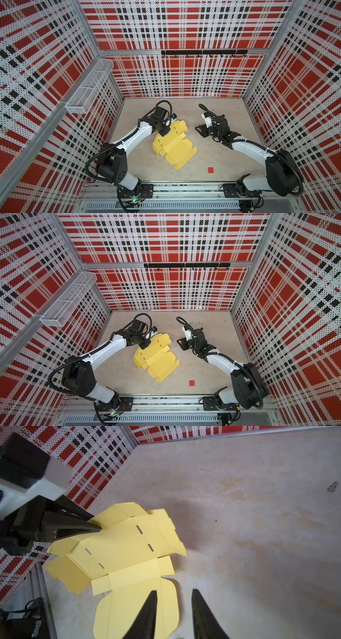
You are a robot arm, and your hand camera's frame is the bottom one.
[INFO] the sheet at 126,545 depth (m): 0.255
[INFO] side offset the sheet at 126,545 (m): left: 0.097
